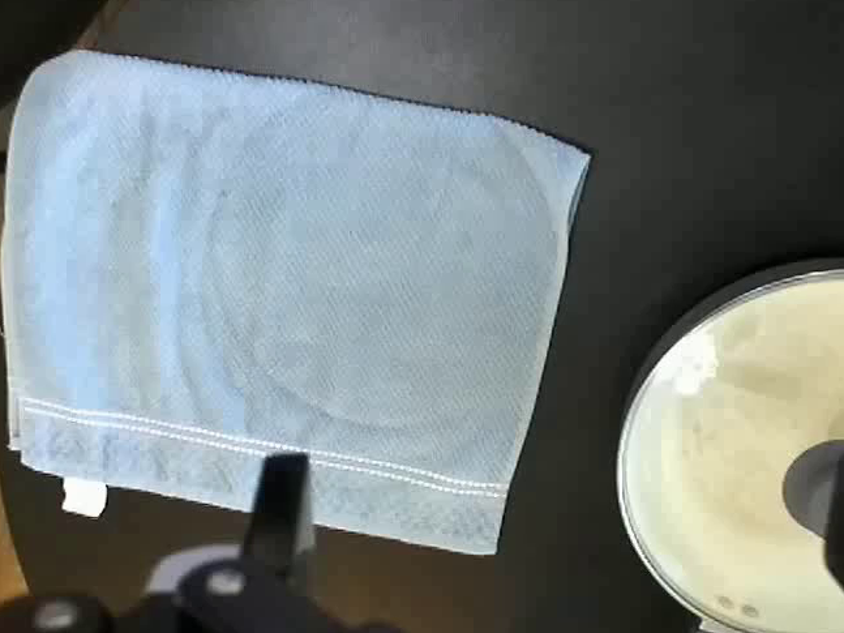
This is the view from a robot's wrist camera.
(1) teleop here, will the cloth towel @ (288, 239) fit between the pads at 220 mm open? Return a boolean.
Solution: false
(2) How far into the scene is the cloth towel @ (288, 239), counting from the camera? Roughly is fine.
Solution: 0.69 m
